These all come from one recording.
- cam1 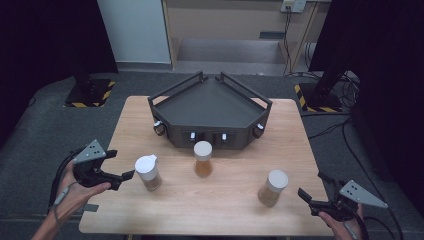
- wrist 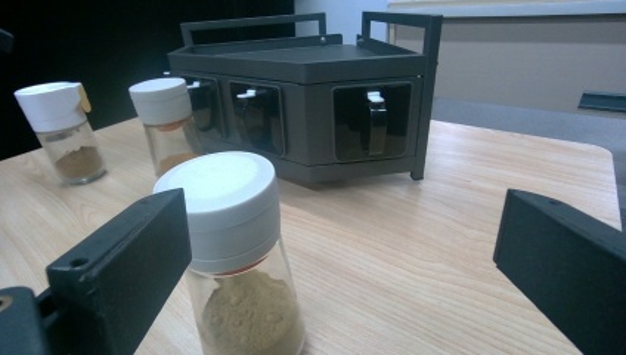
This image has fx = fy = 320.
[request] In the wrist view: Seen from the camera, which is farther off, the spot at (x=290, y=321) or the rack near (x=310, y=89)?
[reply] The rack near (x=310, y=89).
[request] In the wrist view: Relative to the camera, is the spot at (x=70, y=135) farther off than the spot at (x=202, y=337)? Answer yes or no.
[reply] Yes.
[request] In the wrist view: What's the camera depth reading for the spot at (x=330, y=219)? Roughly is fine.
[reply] 347 mm.
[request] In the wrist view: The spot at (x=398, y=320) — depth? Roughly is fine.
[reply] 232 mm.
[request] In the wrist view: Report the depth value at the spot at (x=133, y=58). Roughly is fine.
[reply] 966 mm.
